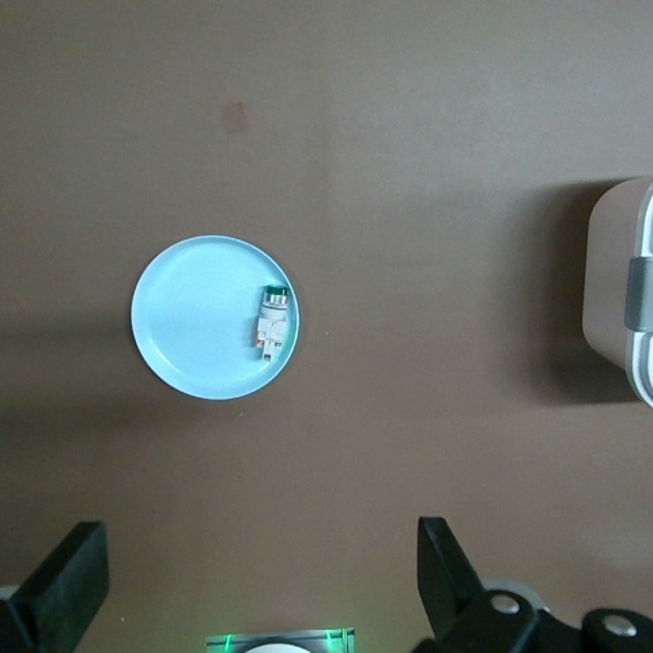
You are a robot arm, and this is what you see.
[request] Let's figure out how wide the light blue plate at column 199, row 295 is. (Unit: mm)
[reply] Approximately 185 mm.
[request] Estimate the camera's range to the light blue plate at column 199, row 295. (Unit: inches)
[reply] 23.3 in.
